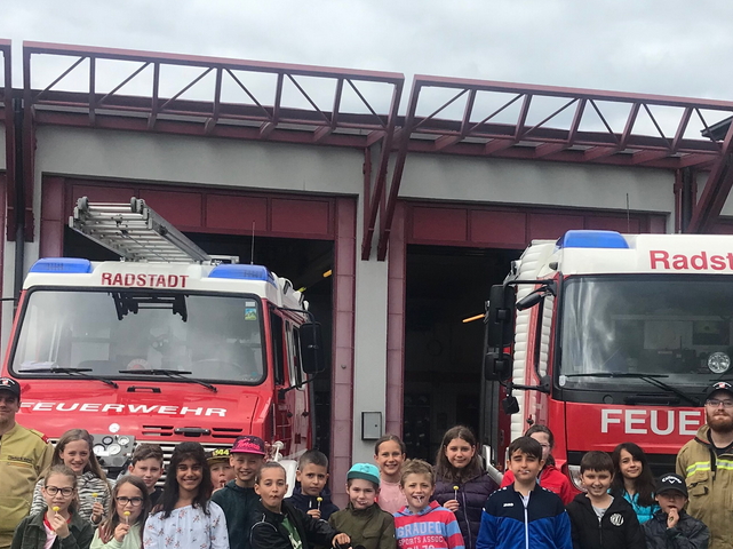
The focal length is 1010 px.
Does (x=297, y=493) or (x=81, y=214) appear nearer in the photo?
(x=297, y=493)

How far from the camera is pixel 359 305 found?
47.8 ft

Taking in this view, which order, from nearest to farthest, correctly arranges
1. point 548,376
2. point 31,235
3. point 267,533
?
1. point 267,533
2. point 548,376
3. point 31,235

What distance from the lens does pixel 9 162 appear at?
44.7 ft

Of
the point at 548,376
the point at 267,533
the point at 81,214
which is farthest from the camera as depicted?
the point at 81,214

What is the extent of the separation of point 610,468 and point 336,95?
9136mm

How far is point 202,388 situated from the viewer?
7.46 m

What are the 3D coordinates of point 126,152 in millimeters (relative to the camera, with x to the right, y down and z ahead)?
(-3315, -1659, 14253)

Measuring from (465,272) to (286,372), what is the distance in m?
12.9

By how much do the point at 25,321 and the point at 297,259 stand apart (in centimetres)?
1026

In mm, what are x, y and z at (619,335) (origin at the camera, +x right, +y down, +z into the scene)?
(1694, 414, 6734)

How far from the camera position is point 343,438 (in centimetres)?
1424

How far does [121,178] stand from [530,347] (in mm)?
8226

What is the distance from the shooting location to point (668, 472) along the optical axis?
6.20 metres

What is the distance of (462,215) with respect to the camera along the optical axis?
1508cm

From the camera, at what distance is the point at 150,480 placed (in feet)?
16.3

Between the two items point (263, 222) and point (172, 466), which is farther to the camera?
point (263, 222)

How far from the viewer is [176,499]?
4839 millimetres

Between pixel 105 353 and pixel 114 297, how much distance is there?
1.69 ft

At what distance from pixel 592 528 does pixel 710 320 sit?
220 cm

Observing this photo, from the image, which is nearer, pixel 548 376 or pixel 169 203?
pixel 548 376

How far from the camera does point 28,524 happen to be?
190 inches

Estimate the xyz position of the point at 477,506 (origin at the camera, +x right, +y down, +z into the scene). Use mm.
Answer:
(606, 1263, 5409)
